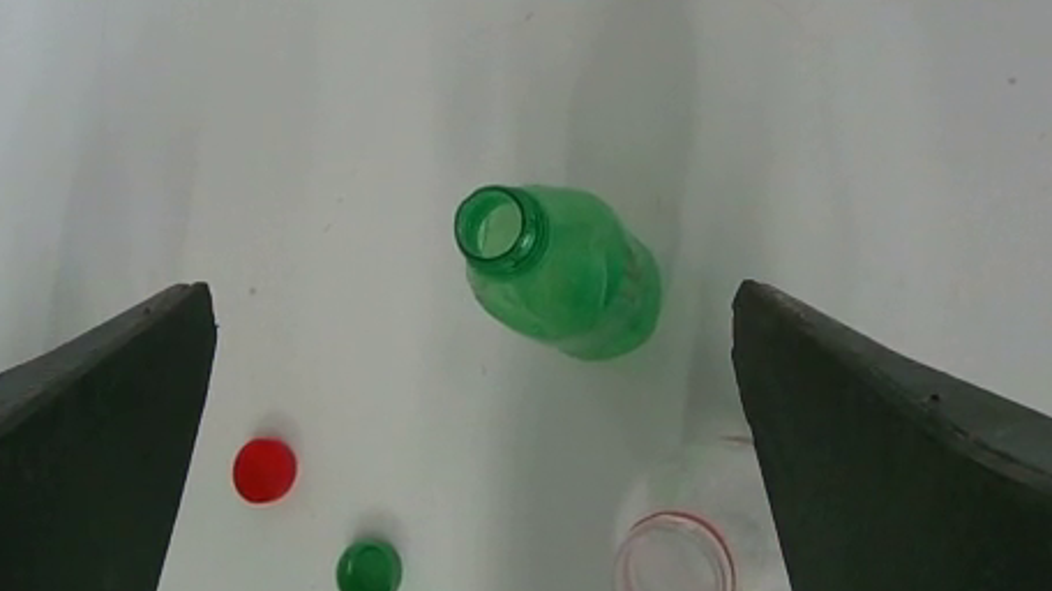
> Hey, how wide's the red cap @ (264, 474) (centimetres)? Just the number.
3.3
> What's farther from the viewpoint: the green cap @ (370, 569) or the green bottle?
green cap
> Give the depth of the red cap @ (264, 474) relative to the camera. Use centimetres. Just the number.
46.6
